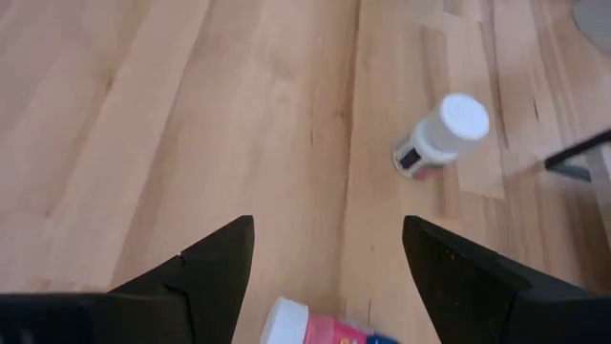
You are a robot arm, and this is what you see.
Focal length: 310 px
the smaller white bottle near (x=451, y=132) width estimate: 3.3 centimetres
